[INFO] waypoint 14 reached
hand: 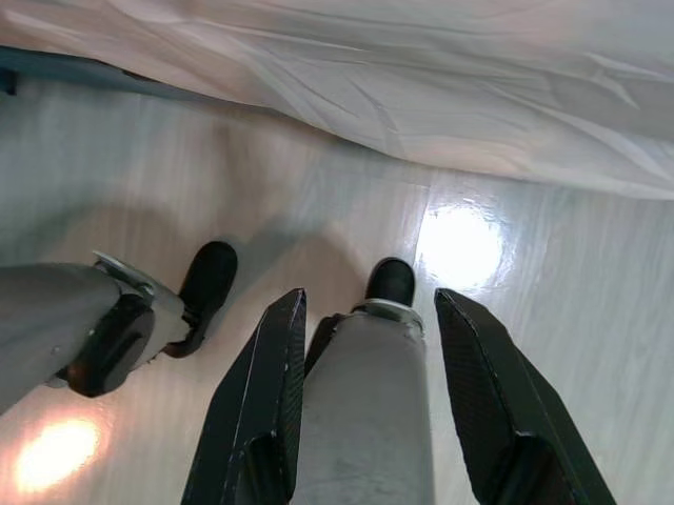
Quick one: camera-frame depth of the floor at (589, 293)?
60.9 centimetres from the camera.

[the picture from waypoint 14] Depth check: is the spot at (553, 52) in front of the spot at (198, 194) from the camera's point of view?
Yes

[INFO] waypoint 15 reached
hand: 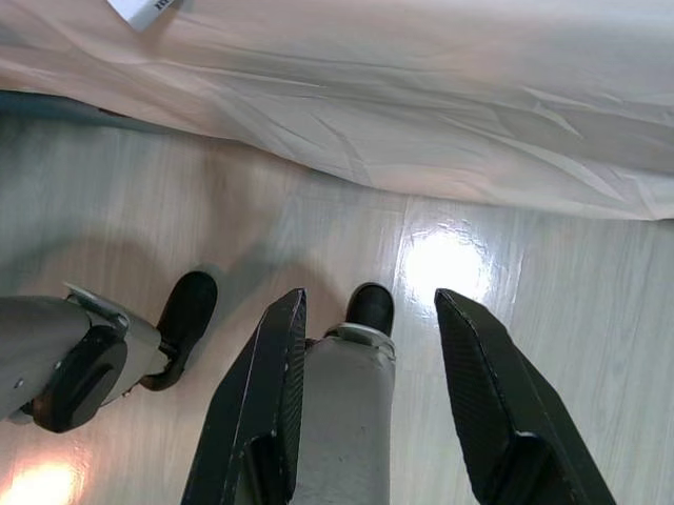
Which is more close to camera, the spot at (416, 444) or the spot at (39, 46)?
Looks like the spot at (39, 46).

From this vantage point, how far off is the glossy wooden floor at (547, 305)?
The glossy wooden floor at (547, 305) sits about 62.0 centimetres away.

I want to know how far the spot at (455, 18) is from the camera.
Somewhere near 19.2 centimetres.

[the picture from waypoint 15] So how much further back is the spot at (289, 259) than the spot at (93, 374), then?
About 31.7 centimetres further away.

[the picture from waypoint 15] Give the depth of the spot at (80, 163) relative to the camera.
Roughly 64.9 centimetres.

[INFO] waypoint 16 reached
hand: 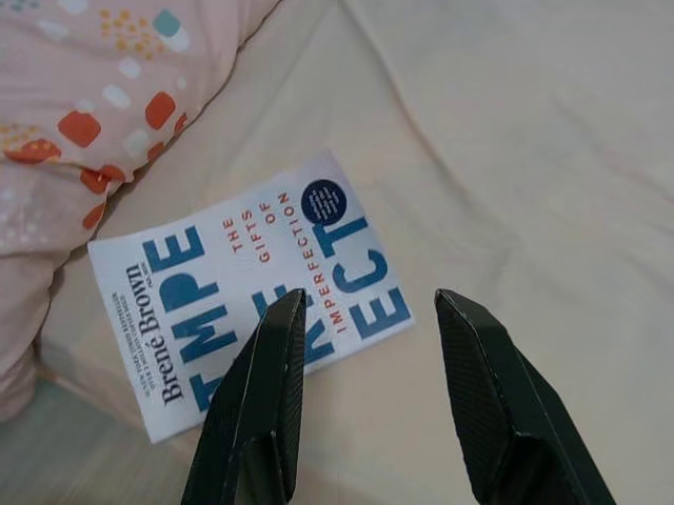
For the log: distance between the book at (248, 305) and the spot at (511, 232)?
About 22.6 centimetres, straight-line.

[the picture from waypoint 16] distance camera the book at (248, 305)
It's roughly 31.0 centimetres from the lens.

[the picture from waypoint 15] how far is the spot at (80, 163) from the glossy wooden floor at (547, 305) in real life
Just about 73.4 centimetres.

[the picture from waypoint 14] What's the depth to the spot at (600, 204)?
59.7 centimetres from the camera.

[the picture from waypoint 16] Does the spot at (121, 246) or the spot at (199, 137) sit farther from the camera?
The spot at (199, 137) is farther.

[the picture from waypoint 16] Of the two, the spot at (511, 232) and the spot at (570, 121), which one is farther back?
The spot at (570, 121) is the farther one.

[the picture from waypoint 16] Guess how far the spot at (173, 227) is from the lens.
The spot at (173, 227) sits about 32.5 centimetres away.

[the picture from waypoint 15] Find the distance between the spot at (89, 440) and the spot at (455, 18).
I'd say 77.2 centimetres.

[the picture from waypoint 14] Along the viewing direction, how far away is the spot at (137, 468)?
That's 70.2 centimetres.

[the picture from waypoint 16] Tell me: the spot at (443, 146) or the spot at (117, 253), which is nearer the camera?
The spot at (117, 253), by the look of it.

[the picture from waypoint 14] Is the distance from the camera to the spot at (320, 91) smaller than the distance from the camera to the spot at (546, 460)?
No

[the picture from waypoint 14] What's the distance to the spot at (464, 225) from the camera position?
It's 61.3 centimetres away.

